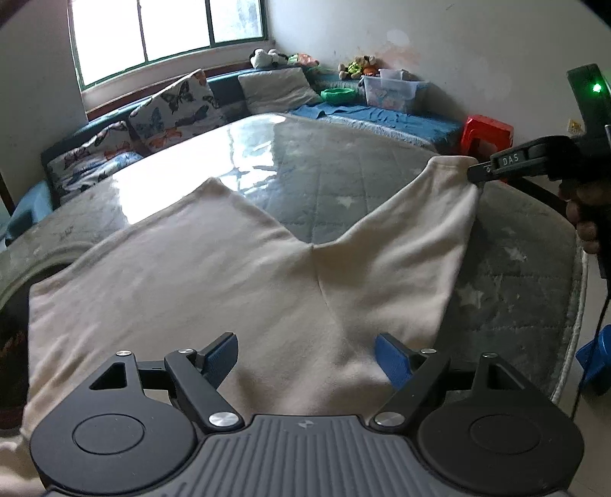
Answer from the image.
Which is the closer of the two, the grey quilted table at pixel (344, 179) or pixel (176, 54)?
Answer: the grey quilted table at pixel (344, 179)
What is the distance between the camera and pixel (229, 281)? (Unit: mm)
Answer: roughly 212mm
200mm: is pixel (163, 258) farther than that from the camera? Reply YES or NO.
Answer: YES
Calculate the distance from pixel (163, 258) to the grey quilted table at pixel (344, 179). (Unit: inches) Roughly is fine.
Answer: roughly 9in
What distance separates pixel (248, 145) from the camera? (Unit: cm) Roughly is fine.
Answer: roughly 45cm
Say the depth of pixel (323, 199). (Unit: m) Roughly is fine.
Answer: roughly 0.29m
